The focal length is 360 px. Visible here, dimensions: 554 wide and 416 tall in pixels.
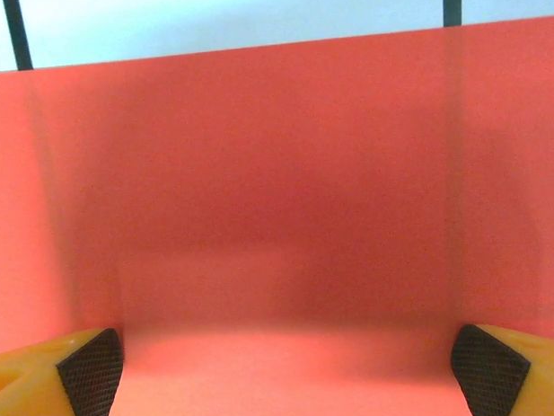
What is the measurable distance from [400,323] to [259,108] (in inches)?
2.56

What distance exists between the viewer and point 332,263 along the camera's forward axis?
0.292ft

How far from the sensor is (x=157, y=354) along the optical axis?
0.10 meters

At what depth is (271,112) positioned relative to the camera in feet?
0.28

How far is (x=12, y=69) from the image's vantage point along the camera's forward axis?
8.6 centimetres

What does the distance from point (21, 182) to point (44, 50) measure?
0.03 m

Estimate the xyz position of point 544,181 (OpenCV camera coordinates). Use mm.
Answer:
(63, -6, 82)

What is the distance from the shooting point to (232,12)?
81 millimetres

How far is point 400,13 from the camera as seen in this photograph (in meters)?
0.08

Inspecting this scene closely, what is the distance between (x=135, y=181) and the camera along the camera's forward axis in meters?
0.09

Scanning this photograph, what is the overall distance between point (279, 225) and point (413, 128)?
39 mm

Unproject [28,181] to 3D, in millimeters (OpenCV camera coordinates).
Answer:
(-63, -7, 90)

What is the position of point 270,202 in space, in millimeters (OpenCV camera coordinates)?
(-2, -1, 87)

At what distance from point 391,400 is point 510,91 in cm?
8.3

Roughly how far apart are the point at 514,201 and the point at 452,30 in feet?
0.14

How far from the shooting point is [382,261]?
8.8 centimetres

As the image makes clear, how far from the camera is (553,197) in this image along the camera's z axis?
8.3 cm
